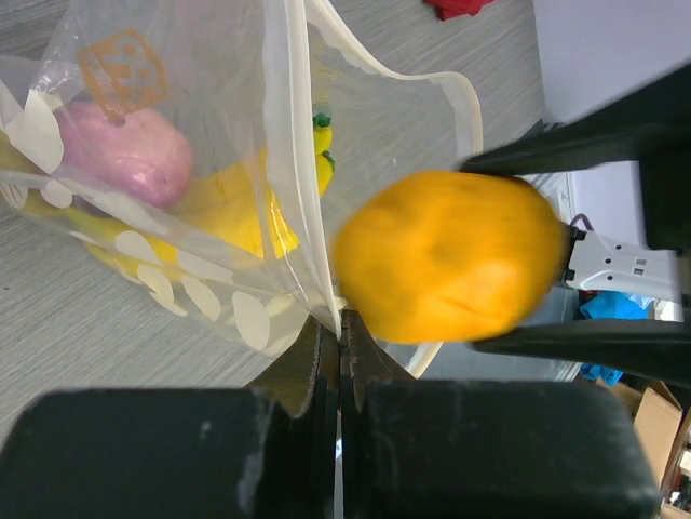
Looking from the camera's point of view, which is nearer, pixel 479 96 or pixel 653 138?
pixel 653 138

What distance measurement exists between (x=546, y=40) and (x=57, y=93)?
0.661 metres

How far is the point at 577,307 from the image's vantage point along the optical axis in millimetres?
907

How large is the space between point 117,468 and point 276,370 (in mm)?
59

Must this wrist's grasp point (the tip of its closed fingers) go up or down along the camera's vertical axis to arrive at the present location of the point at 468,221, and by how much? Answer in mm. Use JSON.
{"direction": "up", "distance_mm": 31}

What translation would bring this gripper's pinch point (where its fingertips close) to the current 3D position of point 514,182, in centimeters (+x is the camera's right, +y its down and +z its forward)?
(6.4, -4.7, 0.4)

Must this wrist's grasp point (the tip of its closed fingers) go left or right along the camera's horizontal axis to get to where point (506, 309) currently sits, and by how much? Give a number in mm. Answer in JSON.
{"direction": "right", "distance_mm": 57}

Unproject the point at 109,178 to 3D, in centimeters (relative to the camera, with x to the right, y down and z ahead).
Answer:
(-14.9, -5.2, 26.4)

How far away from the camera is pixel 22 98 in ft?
0.829

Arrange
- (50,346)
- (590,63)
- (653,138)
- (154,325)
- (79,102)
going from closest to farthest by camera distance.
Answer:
(653,138)
(79,102)
(50,346)
(154,325)
(590,63)

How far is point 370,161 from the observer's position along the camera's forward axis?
1.503 ft

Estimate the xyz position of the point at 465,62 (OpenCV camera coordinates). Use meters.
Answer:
(0.151, -0.252, 0.532)

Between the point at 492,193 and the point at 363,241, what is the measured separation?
0.048 m

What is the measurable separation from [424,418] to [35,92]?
317mm

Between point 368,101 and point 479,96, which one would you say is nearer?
point 368,101

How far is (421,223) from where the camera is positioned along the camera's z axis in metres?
0.136

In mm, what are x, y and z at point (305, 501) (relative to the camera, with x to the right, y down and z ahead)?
(-6, 35, 61)

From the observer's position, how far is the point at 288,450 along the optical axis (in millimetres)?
46

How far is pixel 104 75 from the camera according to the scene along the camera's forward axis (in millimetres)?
278

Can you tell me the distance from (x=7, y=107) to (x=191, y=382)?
24.0cm

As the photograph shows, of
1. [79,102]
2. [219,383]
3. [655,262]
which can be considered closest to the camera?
[79,102]

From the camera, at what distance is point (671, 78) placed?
0.123 metres

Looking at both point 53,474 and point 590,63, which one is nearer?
point 53,474

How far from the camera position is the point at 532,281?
141 mm

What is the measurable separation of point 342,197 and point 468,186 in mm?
304

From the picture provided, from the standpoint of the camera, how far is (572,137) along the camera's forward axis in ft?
0.455

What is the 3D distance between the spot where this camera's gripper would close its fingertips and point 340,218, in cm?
30.1
